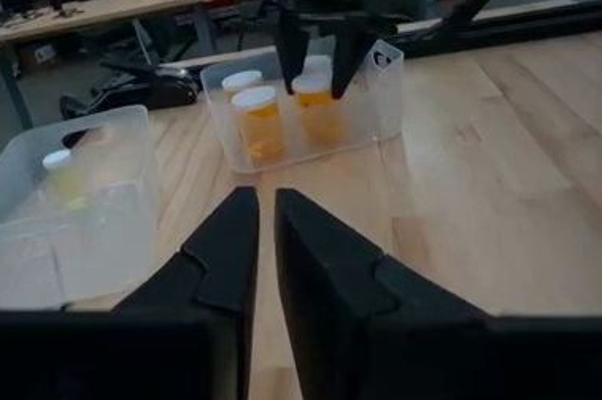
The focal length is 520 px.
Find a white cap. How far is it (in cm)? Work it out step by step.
Pixel: (258, 97)
Opposite edges: (232, 104), (275, 93)
Size in the image = √((275 - 232)² + (104 - 93)²) = 44 px
Physical size ≈ 4.4 cm
Distance = focal length · physical size / size in the image = 520 · 4.4 / 44 = 52.0 cm
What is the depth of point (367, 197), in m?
0.443
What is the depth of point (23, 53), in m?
4.279
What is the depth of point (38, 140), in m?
0.538
